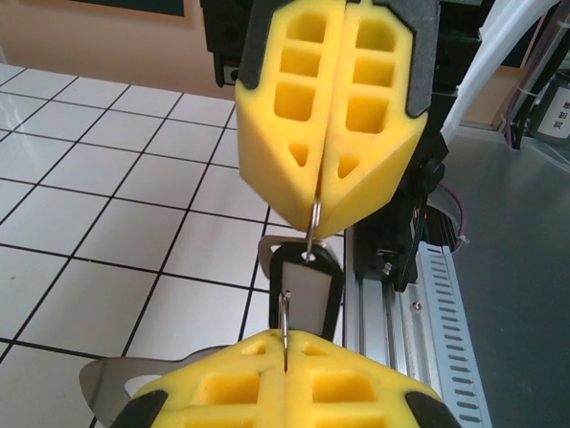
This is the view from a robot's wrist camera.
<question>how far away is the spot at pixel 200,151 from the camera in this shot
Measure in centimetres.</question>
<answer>56.4 cm</answer>
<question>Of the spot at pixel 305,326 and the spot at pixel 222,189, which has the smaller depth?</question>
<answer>the spot at pixel 305,326</answer>
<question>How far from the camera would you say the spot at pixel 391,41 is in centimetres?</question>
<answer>10.5 cm</answer>
